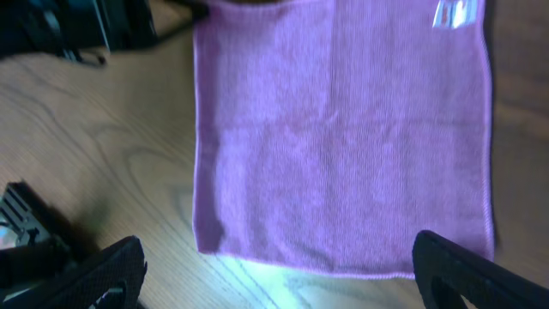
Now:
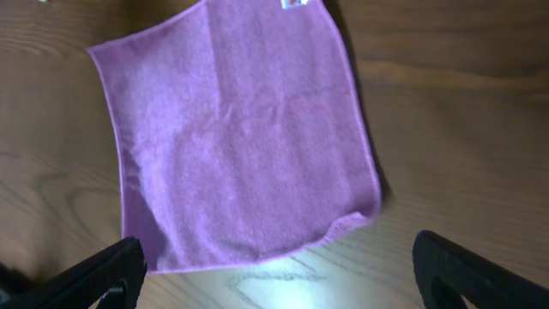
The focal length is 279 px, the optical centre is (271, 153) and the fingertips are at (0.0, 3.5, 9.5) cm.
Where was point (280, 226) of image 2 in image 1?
[365, 245]
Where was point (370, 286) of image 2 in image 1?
out of view
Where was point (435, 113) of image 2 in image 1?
out of view
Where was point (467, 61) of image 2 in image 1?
out of view
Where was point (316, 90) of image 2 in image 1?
[441, 121]
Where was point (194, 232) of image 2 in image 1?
[264, 225]
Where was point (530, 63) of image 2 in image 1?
out of view
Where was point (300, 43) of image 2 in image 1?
[436, 67]
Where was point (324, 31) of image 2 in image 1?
[469, 62]
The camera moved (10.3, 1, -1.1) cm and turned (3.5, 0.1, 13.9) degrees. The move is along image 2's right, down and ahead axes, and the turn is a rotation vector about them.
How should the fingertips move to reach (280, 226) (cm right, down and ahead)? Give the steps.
Same point in image 1: (365, 245)
Lens distortion: small
With the camera's turn undone = (365, 245) rotated by (-3.5, -0.1, -13.9) degrees = (388, 238)
Disparity in x = 388 - 280 = 108 px
Pixels from centre = 388 - 271 = 117 px
Depth = (focal length * move right - pixels from centre * move ahead) / disparity = (279 * 10.3 - 117 * (-1.1)) / 108 = (2873.7 - (-128.7)) / 108 = 3002.4 / 108 = 27.8 cm
Right of the camera = (x - centre x) * depth / focal length = (280 - 271) * 27.8 / 279 = 0.9 cm
Down from the camera = (y - centre y) * depth / focal length = (226 - 153) * 27.8 / 279 = 7.3 cm
From the fingertips = (right, down, depth) - fingertips = (0.9, 7.3, 27.8) - (0.0, 3.5, 9.5) = (0.9, 3.8, 18.3) cm
Would the fingertips close on that exact spot? no
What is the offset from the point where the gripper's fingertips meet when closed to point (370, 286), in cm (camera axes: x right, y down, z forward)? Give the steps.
Same point in image 1: out of view, so can't triangulate
Estimated depth: about 24.1 cm
Right of the camera = (x - centre x) * depth / focal length = (370 - 271) * 24.1 / 279 = 8.6 cm
Down from the camera = (y - centre y) * depth / focal length = (286 - 153) * 24.1 / 279 = 11.5 cm
From the fingertips = (right, down, depth) - fingertips = (8.6, 11.5, 24.1) - (0.0, 3.5, 9.5) = (8.6, 8.0, 14.6) cm
Would the fingertips close on that exact spot? no
